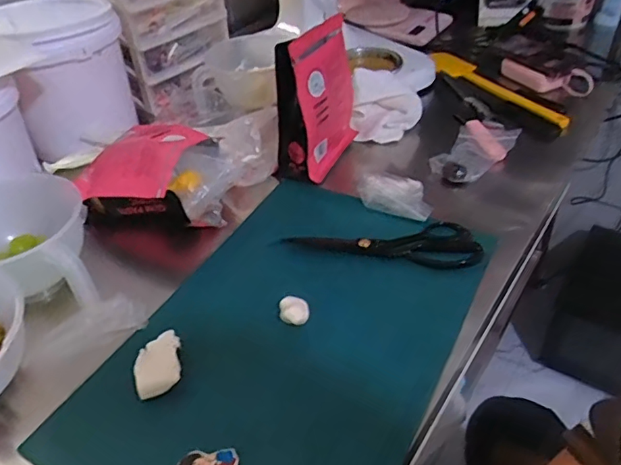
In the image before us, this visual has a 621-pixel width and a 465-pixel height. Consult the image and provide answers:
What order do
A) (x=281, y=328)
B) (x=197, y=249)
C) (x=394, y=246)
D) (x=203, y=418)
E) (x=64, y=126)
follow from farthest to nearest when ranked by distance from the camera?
(x=64, y=126) → (x=197, y=249) → (x=394, y=246) → (x=281, y=328) → (x=203, y=418)

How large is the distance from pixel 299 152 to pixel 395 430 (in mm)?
381

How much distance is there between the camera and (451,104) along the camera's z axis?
0.877m

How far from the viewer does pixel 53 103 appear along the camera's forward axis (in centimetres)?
73.8

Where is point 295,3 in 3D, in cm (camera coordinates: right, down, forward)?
(-2.6, -40.8, 94.1)

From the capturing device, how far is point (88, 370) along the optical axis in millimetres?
506

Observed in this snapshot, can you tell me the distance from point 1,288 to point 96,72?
377mm

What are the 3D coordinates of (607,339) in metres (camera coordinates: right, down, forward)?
(0.649, 0.235, 1.153)

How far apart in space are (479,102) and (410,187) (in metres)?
0.263

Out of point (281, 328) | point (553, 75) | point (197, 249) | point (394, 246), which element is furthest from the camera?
point (553, 75)

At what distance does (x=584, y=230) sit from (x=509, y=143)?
0.723 meters

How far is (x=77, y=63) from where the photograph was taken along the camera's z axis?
72.3cm

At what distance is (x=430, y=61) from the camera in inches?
35.38

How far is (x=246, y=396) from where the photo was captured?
0.474 meters

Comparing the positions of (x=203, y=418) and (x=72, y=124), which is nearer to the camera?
(x=203, y=418)

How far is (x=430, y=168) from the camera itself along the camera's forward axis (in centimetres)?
72.3

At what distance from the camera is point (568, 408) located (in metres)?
1.250

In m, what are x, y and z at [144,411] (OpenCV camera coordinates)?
(-0.146, 0.158, 0.464)

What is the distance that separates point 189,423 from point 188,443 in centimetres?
1.7

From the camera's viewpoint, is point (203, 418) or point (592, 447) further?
point (203, 418)

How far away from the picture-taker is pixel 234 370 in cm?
49.1

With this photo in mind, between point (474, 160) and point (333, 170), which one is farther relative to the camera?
point (333, 170)

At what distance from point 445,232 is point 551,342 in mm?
760
